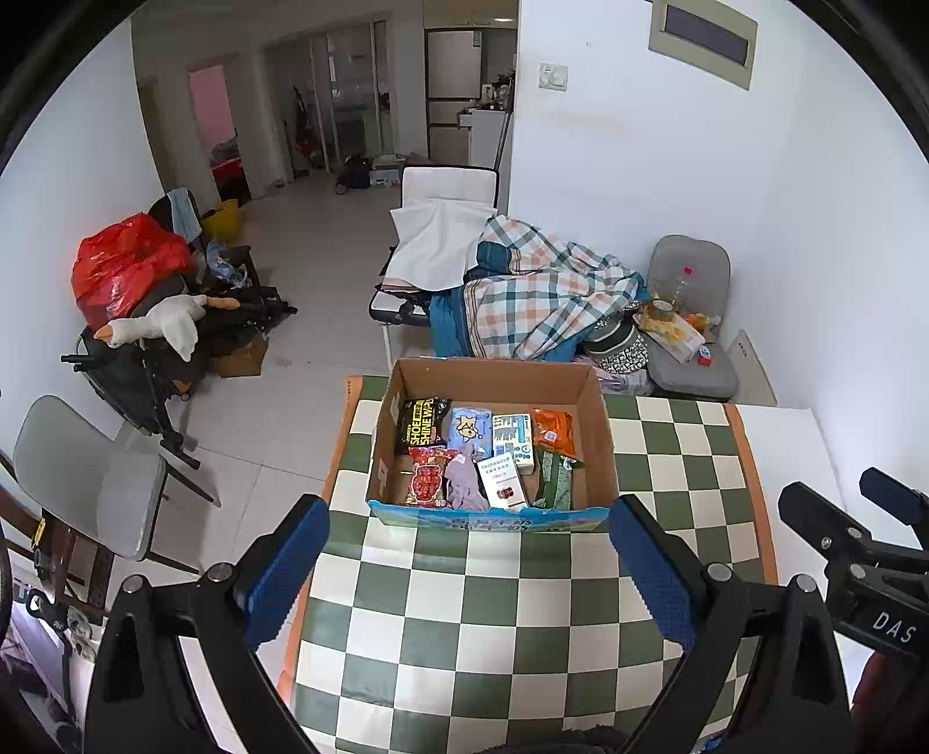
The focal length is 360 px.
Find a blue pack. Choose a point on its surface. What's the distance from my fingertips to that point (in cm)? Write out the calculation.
Where the fingertips would meet: at (465, 488), depth ~ 13.1 cm
Blue pack: at (469, 422), depth ~ 59.6 cm
Ahead = object depth - fingertip depth = 59.6 - 13.1 = 46.5 cm
Right of the fingertips ~ 0.5 cm
Down from the fingertips ~ 1.1 cm
Straight-line distance = sqrt(ahead**2 + right**2 + down**2) = sqrt(46.5**2 + 0.5**2 + 1.1**2) = 46.5 cm
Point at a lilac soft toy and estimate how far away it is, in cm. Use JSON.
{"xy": [465, 496], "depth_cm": 50.7}
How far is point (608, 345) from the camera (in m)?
1.151
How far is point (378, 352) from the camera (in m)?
1.736
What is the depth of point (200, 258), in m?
1.530
